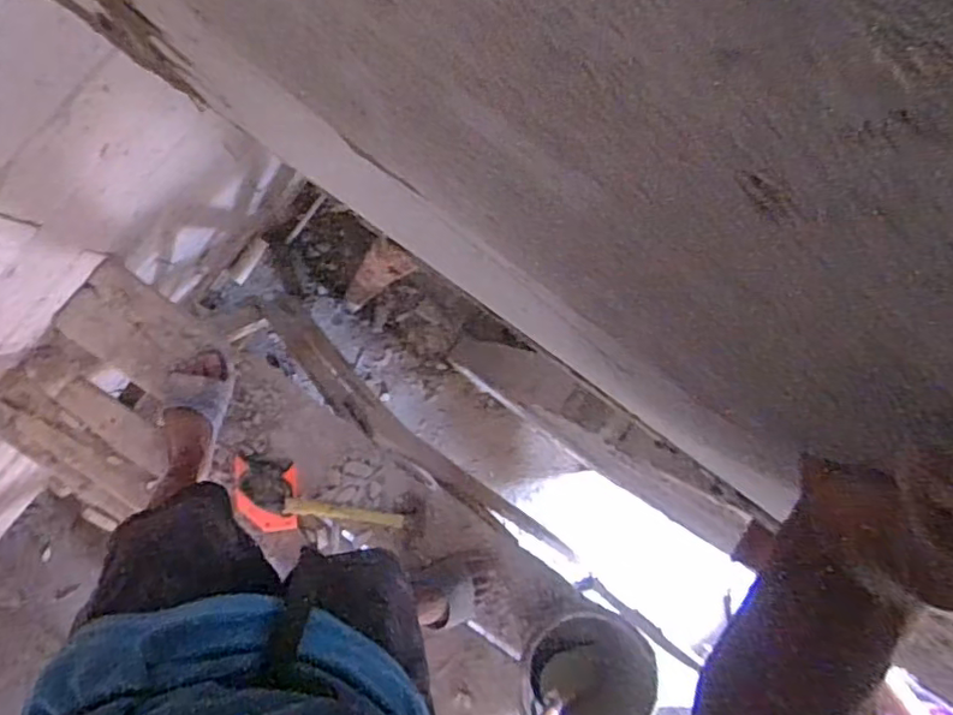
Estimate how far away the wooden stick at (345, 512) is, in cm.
133.2
